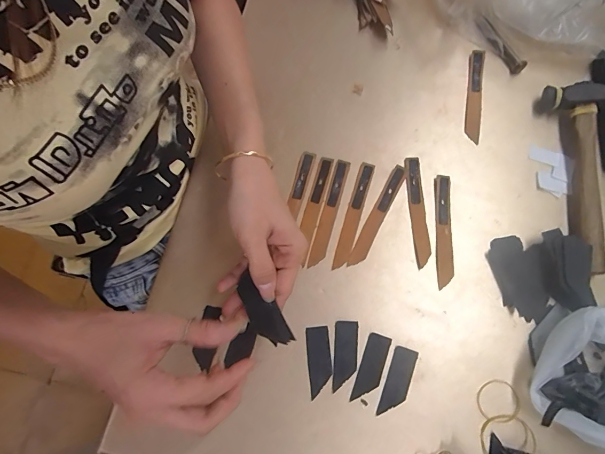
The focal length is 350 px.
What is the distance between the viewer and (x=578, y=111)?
0.370 metres

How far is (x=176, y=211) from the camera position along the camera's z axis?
0.412 metres

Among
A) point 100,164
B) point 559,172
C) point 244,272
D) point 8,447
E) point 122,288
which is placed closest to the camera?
point 100,164

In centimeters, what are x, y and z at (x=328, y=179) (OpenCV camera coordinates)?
(3.0, -5.3, 39.7)

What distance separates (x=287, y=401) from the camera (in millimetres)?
337

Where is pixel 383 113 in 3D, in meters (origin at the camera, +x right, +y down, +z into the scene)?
(0.099, -0.136, 0.416)

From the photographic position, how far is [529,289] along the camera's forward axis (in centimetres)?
34.2

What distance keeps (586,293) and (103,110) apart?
43.8 cm

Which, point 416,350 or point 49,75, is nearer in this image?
point 49,75

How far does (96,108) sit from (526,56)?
45.5 cm

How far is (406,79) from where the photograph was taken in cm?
42.6

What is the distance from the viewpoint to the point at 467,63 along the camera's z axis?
1.394 ft

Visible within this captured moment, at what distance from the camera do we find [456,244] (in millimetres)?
364

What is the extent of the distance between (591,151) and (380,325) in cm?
29.8

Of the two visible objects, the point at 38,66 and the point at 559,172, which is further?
the point at 559,172

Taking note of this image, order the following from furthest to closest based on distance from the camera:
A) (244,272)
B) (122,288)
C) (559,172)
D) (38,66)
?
(122,288) > (559,172) > (244,272) > (38,66)

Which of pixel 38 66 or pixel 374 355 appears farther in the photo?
pixel 374 355

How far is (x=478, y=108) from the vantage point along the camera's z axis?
1.327 feet

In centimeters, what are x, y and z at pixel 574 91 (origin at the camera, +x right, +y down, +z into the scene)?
(30.3, -15.1, 36.9)

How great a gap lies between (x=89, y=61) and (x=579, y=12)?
48.1cm

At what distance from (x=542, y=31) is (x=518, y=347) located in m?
0.358

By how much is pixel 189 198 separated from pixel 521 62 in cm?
42.6

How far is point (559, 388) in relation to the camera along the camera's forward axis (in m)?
0.304
